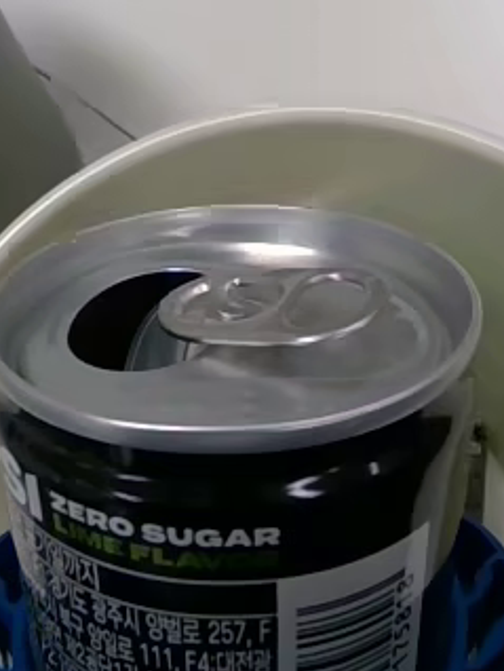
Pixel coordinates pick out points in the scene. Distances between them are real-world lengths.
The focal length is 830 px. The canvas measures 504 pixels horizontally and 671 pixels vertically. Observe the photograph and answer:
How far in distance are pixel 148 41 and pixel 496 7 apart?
0.670 feet

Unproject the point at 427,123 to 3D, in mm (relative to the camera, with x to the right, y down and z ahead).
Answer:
(43, -53, 203)

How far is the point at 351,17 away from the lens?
1.537 ft

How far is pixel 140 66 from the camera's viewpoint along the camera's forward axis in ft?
1.582

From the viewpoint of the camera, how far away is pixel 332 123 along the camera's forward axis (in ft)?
0.686

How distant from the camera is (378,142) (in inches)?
8.32

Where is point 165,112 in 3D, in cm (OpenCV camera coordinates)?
(-5.0, -13.0, 47.2)

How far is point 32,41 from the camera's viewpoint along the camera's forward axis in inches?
19.73

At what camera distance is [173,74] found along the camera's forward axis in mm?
477

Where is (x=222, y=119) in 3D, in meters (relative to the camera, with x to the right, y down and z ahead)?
(-0.008, -0.057, 0.213)

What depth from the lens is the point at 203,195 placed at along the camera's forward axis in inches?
9.25

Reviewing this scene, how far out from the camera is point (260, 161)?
0.740 ft

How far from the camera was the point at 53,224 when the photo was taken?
0.722ft
